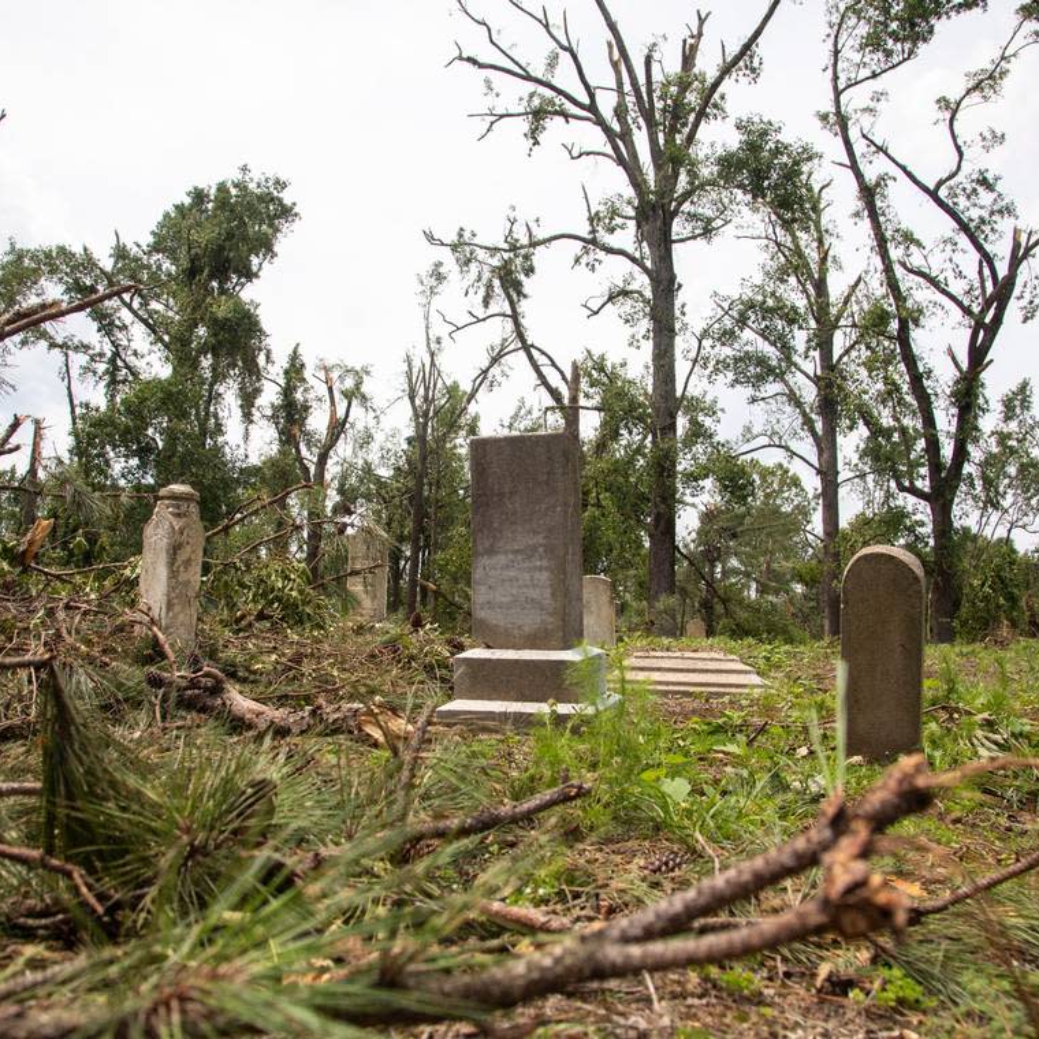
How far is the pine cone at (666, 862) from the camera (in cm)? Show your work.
Endpoints: (644, 869), (689, 855)
Physical size ~ 15.0 cm
Apparent size = sqrt((689 - 644)**2 + (869 - 855)**2) = 47 px
Focal length ~ 800 px
Distance from the camera = focal length * physical size / apparent size = 800 * 15.0 / 47 = 255.3 cm
